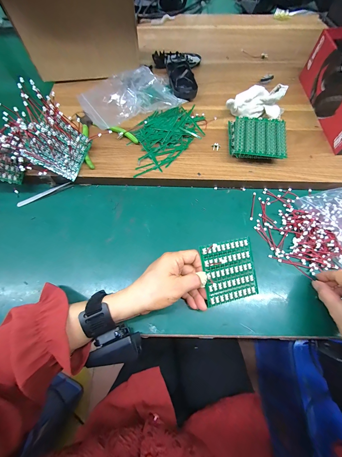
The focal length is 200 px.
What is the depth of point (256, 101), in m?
0.363
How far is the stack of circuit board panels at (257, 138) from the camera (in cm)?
36.8
